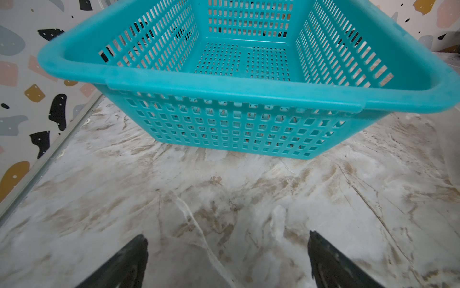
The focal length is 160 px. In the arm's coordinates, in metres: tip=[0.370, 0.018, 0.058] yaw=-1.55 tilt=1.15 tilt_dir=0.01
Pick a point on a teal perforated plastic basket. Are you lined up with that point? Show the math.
Teal perforated plastic basket: pixel (223, 85)
Going straight down, the gripper lands at: (226, 254)
Offset right in the picture ~ -0.003 m
Offset up in the picture ~ 0.057 m
Picture right, in the arm's axes = (cos(yaw), sin(yaw)) = (cos(-1.55), sin(-1.55)) = (0.021, -1.000)
Picture up, in the arm's axes = (-sin(yaw), cos(yaw)) = (1.000, 0.021)
Move = offset right * picture right + offset up * picture up = -0.003 * (0.021, -1.000) + 0.057 * (1.000, 0.021) = (0.057, 0.004) m
Goal = tip + move = (0.370, 0.018) + (0.057, 0.004) = (0.427, 0.022) m
Length of the move = sqrt(0.057**2 + 0.004**2) = 0.057 m
Lined up (within 0.02 m)? 0.057 >= 0.02, so no
